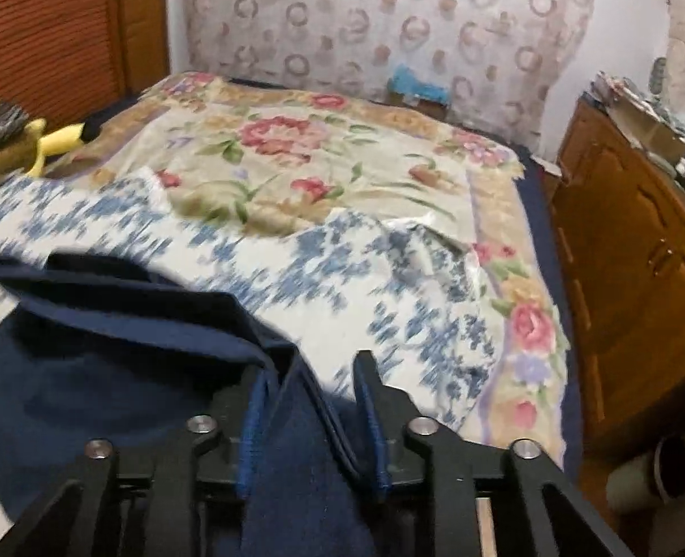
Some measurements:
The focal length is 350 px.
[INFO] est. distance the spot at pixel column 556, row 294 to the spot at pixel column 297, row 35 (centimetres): 177.9
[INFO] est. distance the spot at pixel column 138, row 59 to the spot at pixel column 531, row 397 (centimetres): 231.5
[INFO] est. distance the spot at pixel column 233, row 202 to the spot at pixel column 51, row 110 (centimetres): 80.7
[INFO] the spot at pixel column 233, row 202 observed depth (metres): 0.689
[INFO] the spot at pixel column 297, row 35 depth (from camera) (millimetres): 1571
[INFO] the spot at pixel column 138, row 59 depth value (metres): 1.481
